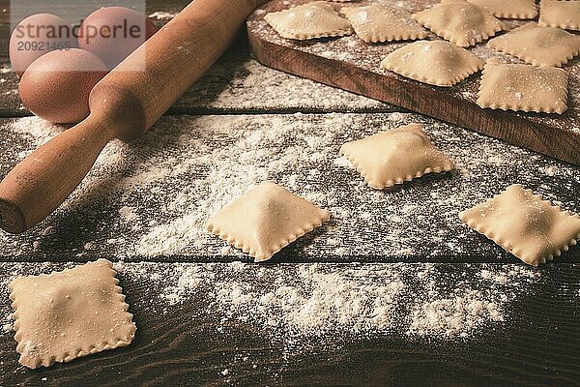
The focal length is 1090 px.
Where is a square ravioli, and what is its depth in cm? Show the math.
Pixel: (70, 314)
Endpoints: (14, 327), (124, 302)
Size in pixels = √((124 − 14)² + (327 − 302)²) = 113 px
Actual size ≈ 5.3 cm
Depth = focal length × actual size / size in pixels = 1090 × 5.3 / 113 = 51.1 cm
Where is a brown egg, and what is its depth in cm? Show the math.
Pixel: (61, 84)
Endpoints: (26, 106), (101, 60)
Size in pixels = √((101 − 26)² + (106 − 60)²) = 88 px
Actual size ≈ 5.2 cm
Depth = focal length × actual size / size in pixels = 1090 × 5.2 / 88 = 64.4 cm
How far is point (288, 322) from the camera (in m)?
0.524
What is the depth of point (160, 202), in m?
0.599
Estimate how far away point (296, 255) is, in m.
0.561
